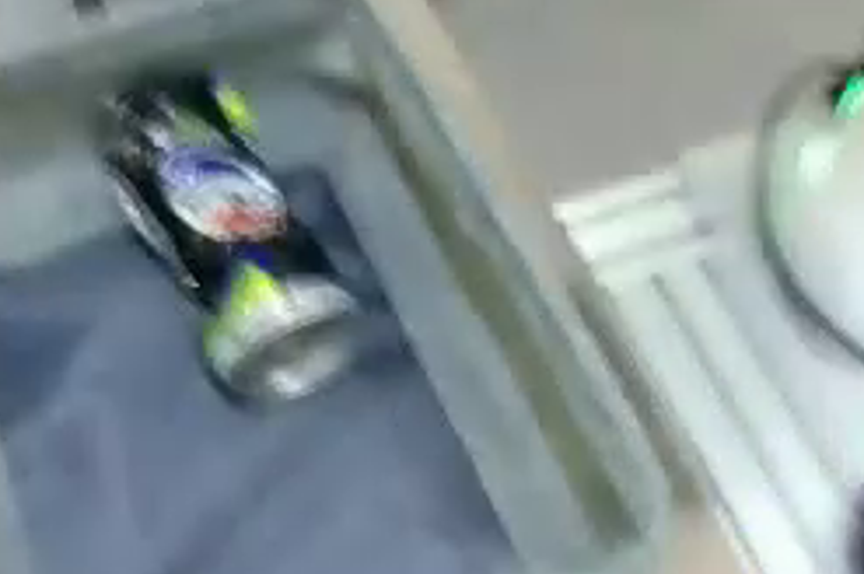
### How broad is the dark can, in cm?
4.8 centimetres wide.

### Could you estimate how far the dark can is from the camera, in cm?
That's 45.6 centimetres.

